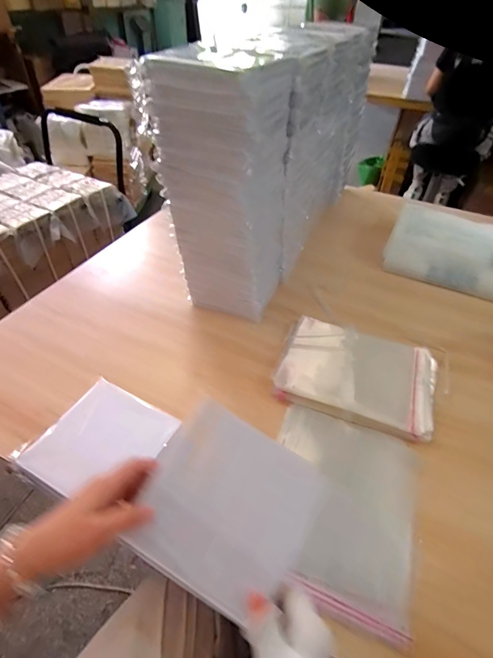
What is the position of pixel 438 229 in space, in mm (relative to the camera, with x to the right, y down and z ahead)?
(489, -253, 913)

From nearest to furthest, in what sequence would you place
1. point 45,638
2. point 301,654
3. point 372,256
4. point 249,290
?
point 301,654, point 249,290, point 372,256, point 45,638

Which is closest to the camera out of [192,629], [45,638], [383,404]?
[192,629]

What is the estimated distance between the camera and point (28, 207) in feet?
4.570

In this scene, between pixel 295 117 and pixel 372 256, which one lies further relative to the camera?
pixel 372 256

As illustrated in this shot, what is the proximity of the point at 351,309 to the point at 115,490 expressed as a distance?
614 mm

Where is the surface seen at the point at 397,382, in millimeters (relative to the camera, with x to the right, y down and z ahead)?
(260, 91, 614)

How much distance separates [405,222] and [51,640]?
148.4cm

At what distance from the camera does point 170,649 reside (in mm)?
446

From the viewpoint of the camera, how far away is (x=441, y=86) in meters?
1.691

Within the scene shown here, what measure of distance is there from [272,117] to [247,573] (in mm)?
582

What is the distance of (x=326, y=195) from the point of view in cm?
101.6

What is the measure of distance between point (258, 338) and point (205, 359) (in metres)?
0.110

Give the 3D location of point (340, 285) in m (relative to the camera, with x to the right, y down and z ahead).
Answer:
(0.218, -0.101, 0.829)

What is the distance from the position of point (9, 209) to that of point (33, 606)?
1.329m

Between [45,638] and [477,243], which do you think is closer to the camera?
[477,243]

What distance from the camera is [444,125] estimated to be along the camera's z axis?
5.966 feet

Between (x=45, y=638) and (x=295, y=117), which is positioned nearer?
(x=295, y=117)

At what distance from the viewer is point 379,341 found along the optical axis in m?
0.683

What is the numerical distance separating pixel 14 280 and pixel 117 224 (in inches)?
19.32

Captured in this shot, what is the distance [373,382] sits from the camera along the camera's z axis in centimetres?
62.0

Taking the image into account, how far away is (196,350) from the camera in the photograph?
0.687 m

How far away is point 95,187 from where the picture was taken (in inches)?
62.47
